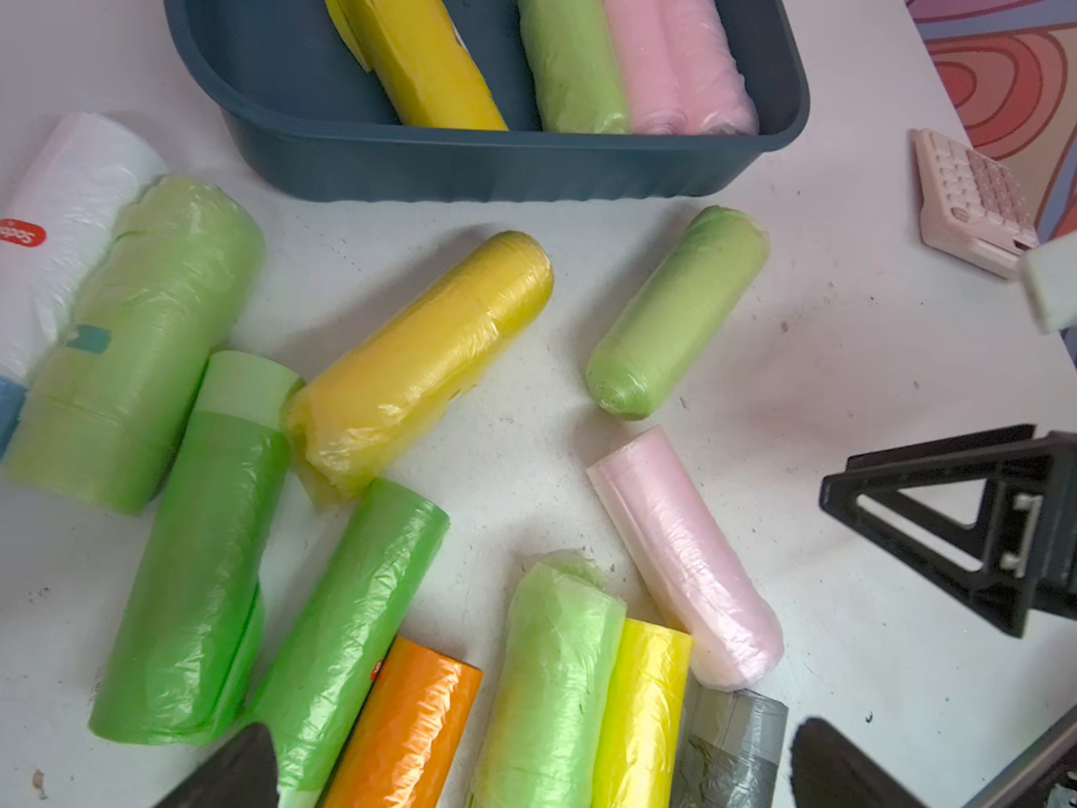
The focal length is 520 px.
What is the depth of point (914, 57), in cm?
50.5
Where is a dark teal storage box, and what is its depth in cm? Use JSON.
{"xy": [310, 102], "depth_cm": 30.0}
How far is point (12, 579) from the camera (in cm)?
21.8
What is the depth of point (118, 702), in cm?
18.9
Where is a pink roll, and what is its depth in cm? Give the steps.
Position in the image: (683, 556)
Edge pixels: (648, 586), (728, 542)
Size in pixels = sqrt((728 - 648)**2 + (586 - 542)**2) = 91 px
Real size ~ 4.7 cm
Distance = focal length * real size / size in pixels = 520 * 4.7 / 91 = 26.9 cm
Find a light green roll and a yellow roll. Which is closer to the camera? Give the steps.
Light green roll: at (683, 303), depth ~ 30.1 cm
Yellow roll: at (356, 416), depth ~ 22.6 cm
Compare the depths: 22.6 < 30.1
Answer: yellow roll
